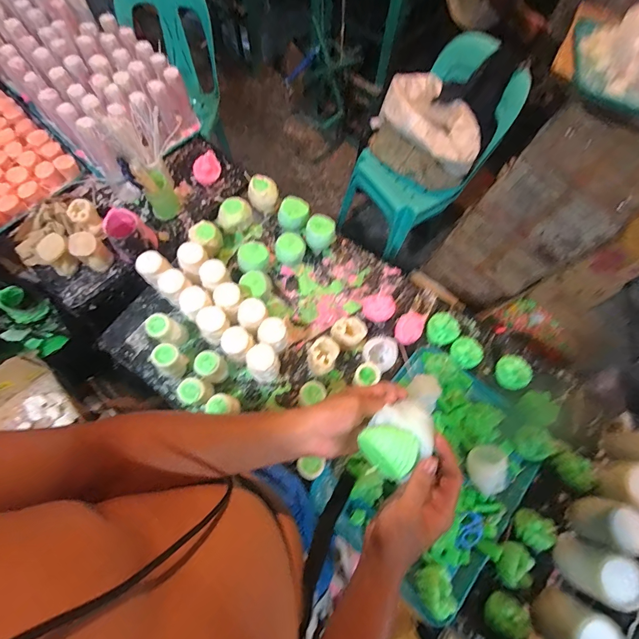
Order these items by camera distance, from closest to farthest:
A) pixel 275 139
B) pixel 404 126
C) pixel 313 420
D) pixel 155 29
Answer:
1. pixel 313 420
2. pixel 404 126
3. pixel 155 29
4. pixel 275 139

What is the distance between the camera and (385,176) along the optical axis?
4.375 feet

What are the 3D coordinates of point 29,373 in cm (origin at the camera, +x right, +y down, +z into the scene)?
(-87.6, 16.2, 103.4)

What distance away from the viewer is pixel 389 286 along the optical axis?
0.87 m

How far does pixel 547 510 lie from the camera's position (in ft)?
2.31

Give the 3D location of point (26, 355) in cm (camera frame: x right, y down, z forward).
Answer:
(-86.6, 10.6, 101.0)

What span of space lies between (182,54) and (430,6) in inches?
39.92

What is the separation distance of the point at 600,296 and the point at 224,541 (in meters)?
1.55

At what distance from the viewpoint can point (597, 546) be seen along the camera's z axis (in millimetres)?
622

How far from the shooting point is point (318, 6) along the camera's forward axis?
1464 millimetres

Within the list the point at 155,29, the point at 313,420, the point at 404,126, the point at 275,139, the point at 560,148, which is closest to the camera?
the point at 313,420

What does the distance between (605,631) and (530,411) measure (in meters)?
0.36

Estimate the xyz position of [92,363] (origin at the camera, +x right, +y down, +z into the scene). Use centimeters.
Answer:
(-74.0, 14.5, 111.5)

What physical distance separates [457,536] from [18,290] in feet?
4.54

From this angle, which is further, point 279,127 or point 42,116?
point 279,127

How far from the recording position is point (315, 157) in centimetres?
190.2

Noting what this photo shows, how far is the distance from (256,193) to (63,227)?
475 mm

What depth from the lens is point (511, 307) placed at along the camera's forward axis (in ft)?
4.96

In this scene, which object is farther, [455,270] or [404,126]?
[455,270]

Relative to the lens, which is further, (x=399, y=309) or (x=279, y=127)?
(x=279, y=127)

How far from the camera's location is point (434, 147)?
3.835 ft

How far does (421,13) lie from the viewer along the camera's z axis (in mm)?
1383

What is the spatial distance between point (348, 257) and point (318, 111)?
1462 mm
